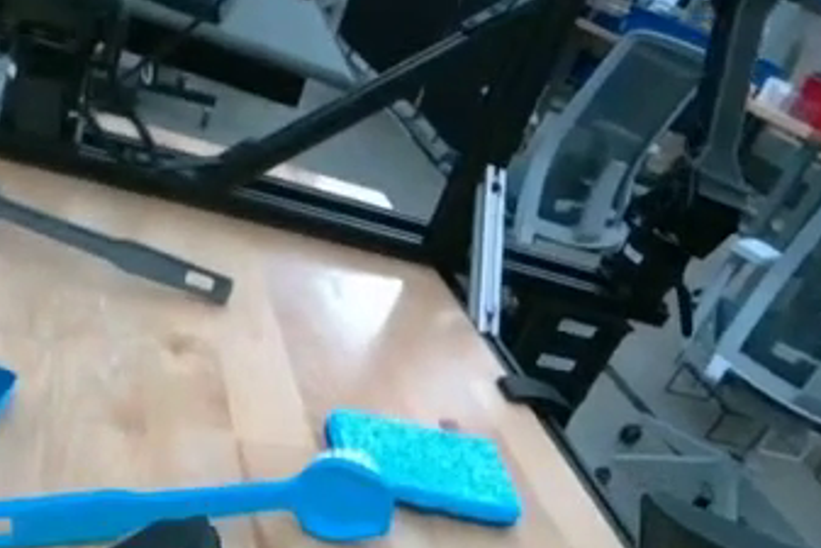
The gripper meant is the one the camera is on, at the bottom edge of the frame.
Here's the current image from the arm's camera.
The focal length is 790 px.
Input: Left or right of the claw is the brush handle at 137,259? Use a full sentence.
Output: The brush handle at 137,259 lies to the gripper's left.
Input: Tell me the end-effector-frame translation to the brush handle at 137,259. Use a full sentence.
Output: You'd move 146 millimeters to the left, 40 millimeters down and 406 millimeters forward.
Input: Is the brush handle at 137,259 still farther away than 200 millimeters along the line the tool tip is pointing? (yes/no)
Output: yes
